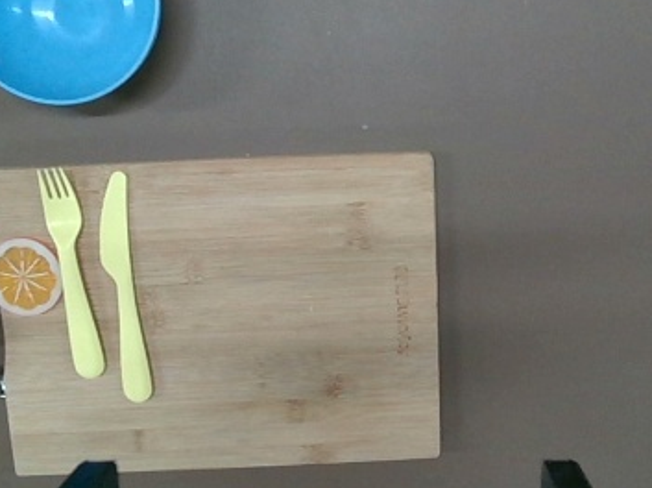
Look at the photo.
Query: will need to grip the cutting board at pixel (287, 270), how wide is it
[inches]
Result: It's about 12.7 inches across.
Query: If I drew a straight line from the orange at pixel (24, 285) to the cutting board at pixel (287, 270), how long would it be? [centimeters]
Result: 19.3 centimeters or so.
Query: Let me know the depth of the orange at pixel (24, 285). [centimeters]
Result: Maybe 52.3 centimeters.
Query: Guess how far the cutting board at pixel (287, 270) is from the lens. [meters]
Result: Depth: 0.531 meters.
